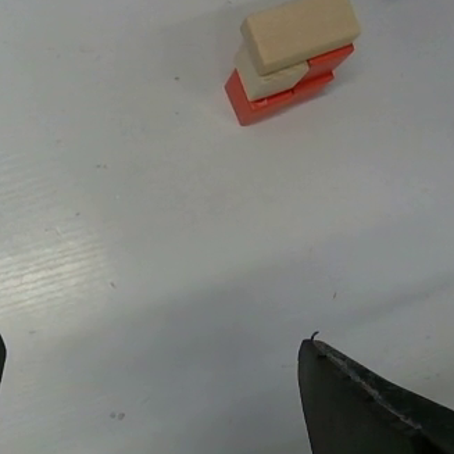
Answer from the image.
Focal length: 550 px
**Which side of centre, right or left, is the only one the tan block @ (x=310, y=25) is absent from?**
Left.

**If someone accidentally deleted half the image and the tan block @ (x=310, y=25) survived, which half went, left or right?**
Left.

